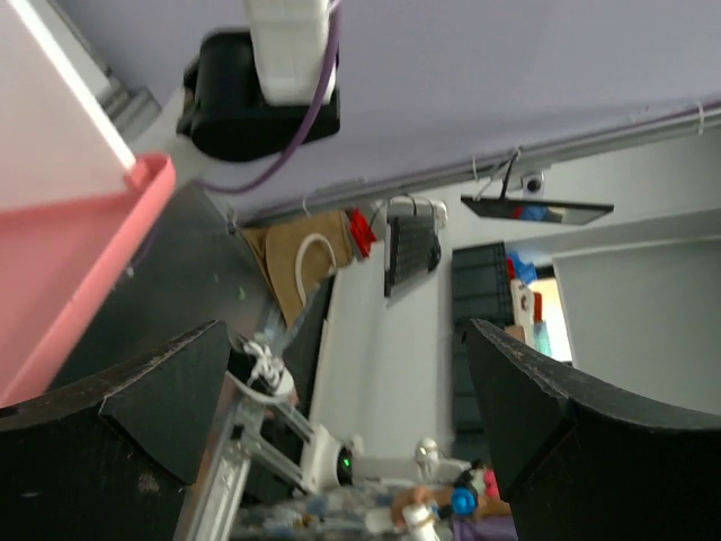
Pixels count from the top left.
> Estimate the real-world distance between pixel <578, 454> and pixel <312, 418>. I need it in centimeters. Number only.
239
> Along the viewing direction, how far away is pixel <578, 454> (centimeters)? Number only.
7
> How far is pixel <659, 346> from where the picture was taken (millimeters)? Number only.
2108
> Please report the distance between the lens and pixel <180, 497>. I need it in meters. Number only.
0.11
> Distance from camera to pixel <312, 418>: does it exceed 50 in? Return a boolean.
true
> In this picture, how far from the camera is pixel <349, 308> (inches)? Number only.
106
